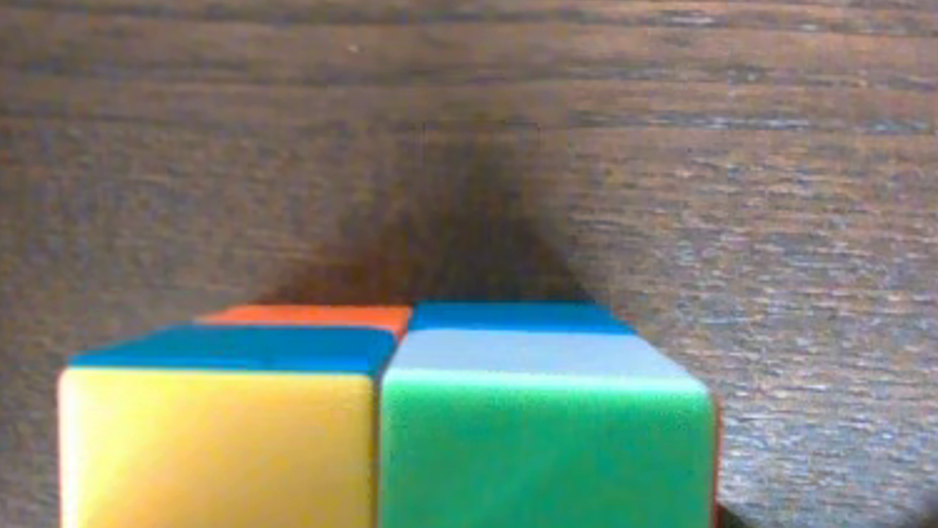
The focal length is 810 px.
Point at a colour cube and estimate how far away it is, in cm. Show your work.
Position in the image: (388, 489)
Edges: (63, 506), (714, 506)
Span in the image = 714 - 63 = 651 px
Physical span ~ 5.0 cm
Depth = focal length * physical span / span in the image = 810 * 5.0 / 651 = 6.2 cm
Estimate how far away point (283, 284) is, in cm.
11.1
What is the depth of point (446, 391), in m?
0.06
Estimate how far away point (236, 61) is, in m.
0.11
